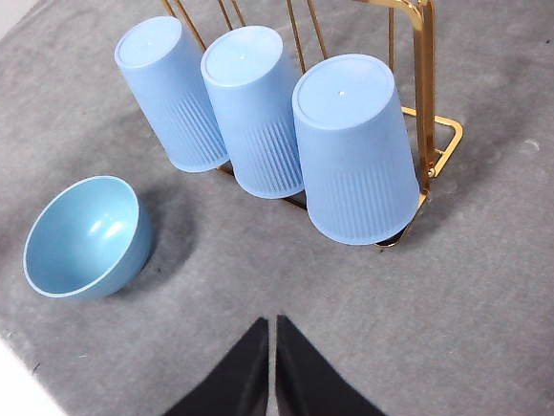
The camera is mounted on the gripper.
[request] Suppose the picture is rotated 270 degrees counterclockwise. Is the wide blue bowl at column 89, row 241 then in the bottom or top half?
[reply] top
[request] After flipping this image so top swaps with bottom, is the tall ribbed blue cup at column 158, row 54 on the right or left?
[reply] left
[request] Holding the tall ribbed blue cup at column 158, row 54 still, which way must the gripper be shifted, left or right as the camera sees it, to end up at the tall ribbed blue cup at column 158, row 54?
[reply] left
